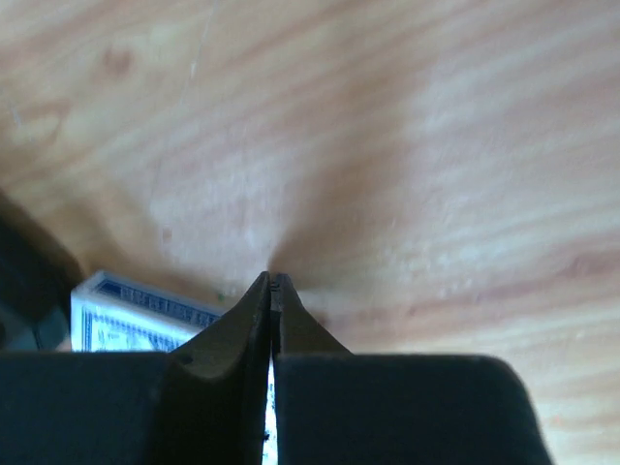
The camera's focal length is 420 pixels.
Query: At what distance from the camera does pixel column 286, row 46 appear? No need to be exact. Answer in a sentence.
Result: Pixel column 286, row 46 sits about 12cm away.
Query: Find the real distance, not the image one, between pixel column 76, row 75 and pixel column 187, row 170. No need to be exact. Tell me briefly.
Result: Around 5cm.
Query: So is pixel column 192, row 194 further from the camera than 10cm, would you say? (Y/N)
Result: Y.
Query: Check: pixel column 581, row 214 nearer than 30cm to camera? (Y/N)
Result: Y.
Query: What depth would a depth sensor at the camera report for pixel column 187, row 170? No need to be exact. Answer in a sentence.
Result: I'd say 14cm.
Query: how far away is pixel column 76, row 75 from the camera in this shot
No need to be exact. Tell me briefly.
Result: About 13cm.
